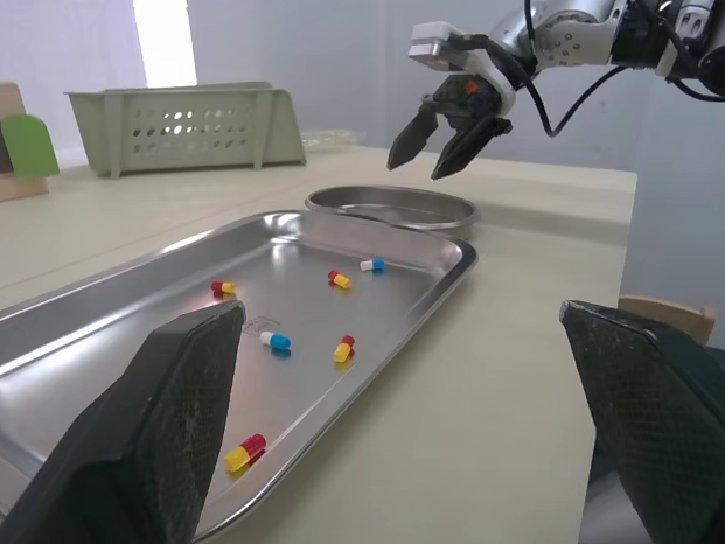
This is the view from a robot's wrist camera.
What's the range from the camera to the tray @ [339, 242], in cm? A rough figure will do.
39 cm
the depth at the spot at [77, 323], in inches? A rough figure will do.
11 in
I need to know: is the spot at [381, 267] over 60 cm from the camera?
No
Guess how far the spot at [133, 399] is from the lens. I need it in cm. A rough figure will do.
6 cm
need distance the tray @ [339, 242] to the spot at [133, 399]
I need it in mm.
335 mm
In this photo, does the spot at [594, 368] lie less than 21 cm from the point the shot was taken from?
Yes
